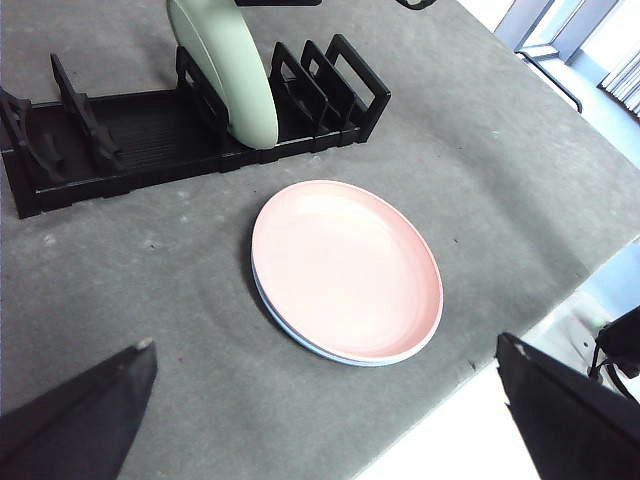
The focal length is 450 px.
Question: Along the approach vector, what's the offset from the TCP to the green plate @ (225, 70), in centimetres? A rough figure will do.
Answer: 30 cm

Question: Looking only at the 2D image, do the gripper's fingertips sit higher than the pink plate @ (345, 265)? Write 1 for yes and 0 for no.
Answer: 0

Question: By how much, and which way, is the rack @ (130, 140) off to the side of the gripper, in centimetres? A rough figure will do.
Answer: left 20 cm

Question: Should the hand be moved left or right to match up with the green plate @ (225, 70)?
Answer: left

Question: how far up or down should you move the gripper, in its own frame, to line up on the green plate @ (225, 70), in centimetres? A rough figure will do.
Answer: up 7 cm

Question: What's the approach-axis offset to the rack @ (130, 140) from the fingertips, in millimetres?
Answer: 368 mm

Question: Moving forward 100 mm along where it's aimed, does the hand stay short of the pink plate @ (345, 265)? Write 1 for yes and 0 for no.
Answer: 1

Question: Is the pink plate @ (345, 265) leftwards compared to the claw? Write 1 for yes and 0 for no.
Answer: 0

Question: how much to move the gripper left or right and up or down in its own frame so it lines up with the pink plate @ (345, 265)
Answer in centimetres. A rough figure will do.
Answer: right 2 cm / down 12 cm

